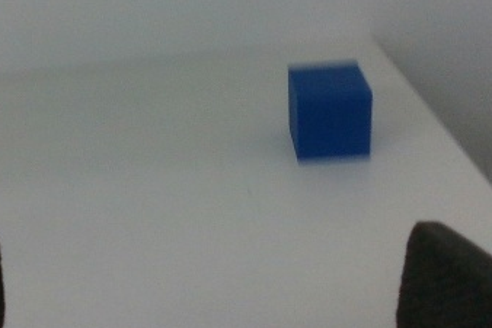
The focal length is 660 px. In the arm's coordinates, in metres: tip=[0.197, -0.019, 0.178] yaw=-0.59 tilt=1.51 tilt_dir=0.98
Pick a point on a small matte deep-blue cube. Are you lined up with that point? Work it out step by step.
Small matte deep-blue cube: pixel (329, 111)
Going straight down, the gripper lands: below the picture
Error right in the picture ≈ 0.092 m
Error up in the picture ≈ 0.306 m
Picture right, in the arm's axes = (cos(yaw), sin(yaw)) = (cos(-0.59), sin(-0.59)) = (0.831, -0.556)
Picture up, in the arm's axes = (-sin(yaw), cos(yaw)) = (0.556, 0.831)
Move = error right * picture right + error up * picture up = 0.092 * (0.831, -0.556) + 0.306 * (0.556, 0.831) = (0.247, 0.203) m
Target = tip + move = (0.197, -0.019) + (0.247, 0.203) = (0.444, 0.184) m
Distance to move = sqrt(0.247^2 + 0.203^2) = 0.320 m
Lined up (within 0.02 m)? 0.320 >= 0.02, so no
